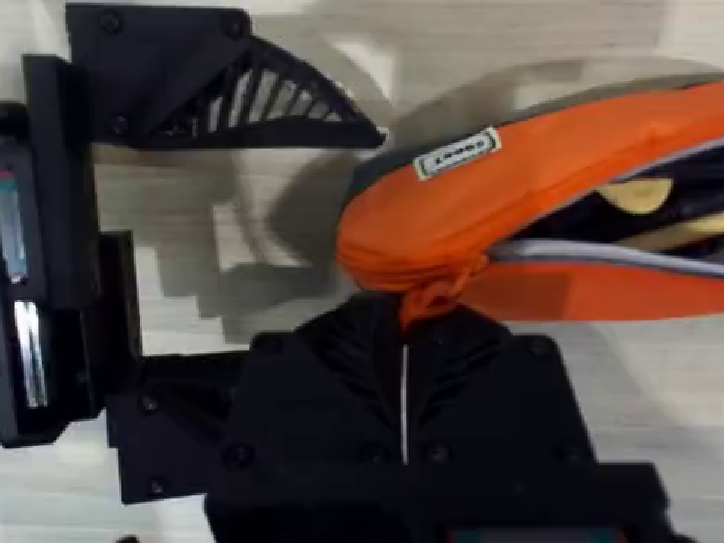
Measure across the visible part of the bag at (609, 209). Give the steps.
True size ≈ 8.5 cm
Edge pixels: (599, 100), (619, 318)
Apparent size = √((619 - 599)² + (318 - 100)²) = 219 px
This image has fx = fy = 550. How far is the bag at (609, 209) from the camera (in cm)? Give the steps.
Depth = focal length · true size / apparent size = 550 · 8.5 / 219 = 21.3 cm
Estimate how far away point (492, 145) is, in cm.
21.1
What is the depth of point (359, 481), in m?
0.113
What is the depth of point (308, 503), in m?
0.111
